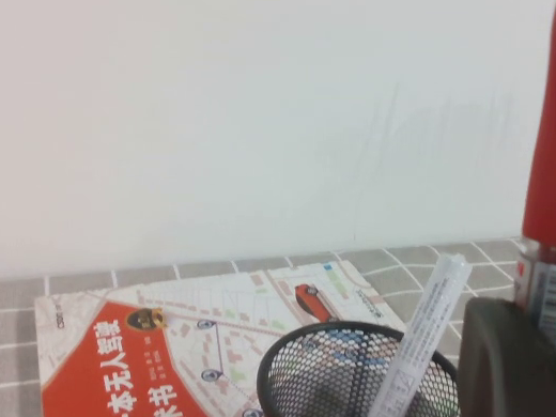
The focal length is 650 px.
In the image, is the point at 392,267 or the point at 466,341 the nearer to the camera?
the point at 466,341

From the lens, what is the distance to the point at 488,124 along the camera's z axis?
1.904ft

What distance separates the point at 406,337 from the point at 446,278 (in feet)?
0.110

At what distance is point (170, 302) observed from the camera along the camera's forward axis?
0.461 meters

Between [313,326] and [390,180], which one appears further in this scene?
[390,180]

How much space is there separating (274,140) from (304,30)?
3.50 inches

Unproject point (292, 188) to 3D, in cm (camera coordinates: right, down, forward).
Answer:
(1.2, -1.7, 54.7)

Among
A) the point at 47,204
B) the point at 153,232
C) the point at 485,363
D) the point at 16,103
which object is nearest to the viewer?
the point at 485,363

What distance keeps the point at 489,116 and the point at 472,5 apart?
10.2cm

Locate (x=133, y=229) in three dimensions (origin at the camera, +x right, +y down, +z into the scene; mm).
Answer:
(-116, 17, 520)

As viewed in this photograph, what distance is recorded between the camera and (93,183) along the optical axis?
0.493 m

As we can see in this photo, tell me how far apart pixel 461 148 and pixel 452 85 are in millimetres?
62

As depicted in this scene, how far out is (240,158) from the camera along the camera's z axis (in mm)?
520

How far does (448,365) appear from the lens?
0.293 meters

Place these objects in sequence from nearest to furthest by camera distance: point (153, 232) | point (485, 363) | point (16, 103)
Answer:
point (485, 363) → point (16, 103) → point (153, 232)

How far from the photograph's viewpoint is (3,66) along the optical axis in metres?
0.437

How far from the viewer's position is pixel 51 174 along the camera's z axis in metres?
0.480

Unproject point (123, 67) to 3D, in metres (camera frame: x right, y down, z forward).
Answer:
(-0.108, -0.099, 0.460)

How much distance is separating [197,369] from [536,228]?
1.067 ft

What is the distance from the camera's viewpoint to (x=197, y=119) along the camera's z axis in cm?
49.4

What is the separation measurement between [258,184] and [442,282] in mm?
280

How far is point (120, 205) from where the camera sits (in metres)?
0.508

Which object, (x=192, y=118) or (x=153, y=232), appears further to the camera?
(x=153, y=232)
